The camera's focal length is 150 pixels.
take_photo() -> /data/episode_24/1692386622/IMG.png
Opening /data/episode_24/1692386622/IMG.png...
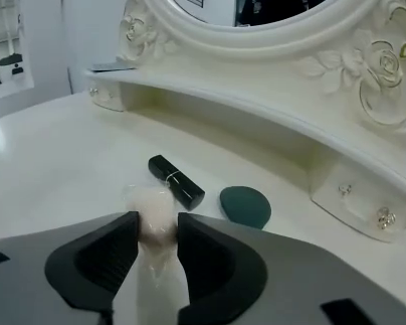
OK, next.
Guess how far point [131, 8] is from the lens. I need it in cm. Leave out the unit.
24.2
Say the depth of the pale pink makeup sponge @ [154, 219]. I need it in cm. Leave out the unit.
10.8
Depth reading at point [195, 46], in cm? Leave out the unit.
24.8
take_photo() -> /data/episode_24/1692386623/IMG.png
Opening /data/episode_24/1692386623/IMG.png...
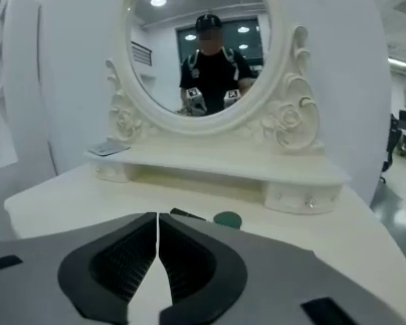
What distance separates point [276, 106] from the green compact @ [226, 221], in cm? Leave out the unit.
29.2
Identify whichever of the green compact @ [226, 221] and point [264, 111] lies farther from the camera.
point [264, 111]
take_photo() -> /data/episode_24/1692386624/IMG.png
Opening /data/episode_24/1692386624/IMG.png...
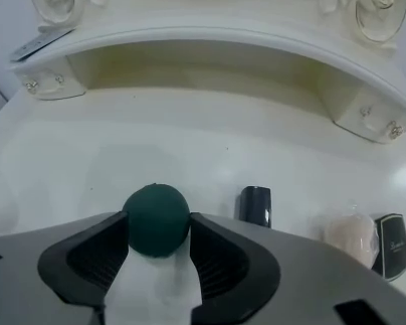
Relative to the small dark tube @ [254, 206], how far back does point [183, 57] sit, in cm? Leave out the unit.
10.3
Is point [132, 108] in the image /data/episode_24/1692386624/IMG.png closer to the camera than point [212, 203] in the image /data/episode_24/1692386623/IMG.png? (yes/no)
Yes
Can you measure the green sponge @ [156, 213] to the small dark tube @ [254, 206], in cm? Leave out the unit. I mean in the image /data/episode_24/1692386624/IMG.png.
7.1
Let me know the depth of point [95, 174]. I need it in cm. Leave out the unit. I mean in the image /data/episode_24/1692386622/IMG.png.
15.7
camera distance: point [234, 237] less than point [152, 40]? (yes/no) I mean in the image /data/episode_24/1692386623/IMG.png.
Yes
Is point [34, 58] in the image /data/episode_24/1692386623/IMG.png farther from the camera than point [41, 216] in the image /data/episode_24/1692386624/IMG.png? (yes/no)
Yes
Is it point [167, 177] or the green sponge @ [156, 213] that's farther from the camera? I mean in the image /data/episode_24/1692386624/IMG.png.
point [167, 177]
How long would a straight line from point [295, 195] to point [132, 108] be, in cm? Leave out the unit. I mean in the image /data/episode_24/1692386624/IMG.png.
20.7
